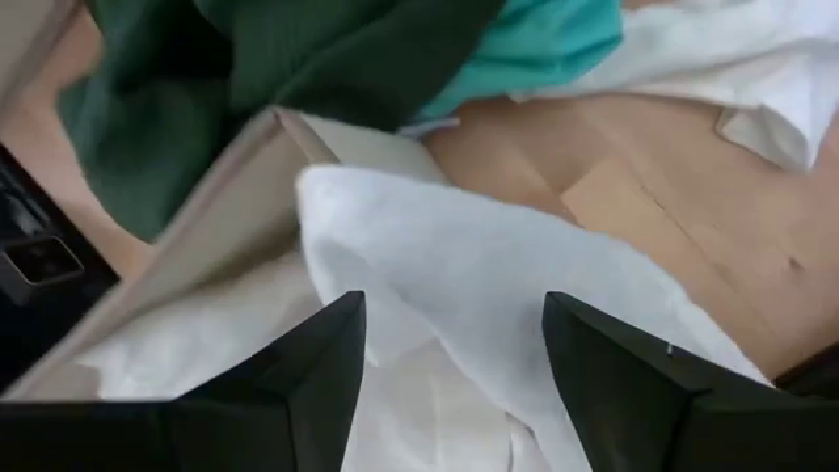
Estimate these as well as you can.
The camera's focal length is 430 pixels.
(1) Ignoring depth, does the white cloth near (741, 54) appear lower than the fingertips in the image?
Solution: No.
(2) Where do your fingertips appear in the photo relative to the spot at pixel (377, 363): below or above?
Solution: The fingertips appear above the spot at pixel (377, 363) in the photo.
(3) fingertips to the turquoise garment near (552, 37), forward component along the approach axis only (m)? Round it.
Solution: 0.15m or so.
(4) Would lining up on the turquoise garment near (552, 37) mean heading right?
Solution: yes
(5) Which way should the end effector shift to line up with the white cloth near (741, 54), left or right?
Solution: Right, that's it.
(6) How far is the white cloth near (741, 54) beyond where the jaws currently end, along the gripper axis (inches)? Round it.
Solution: 7in or so.
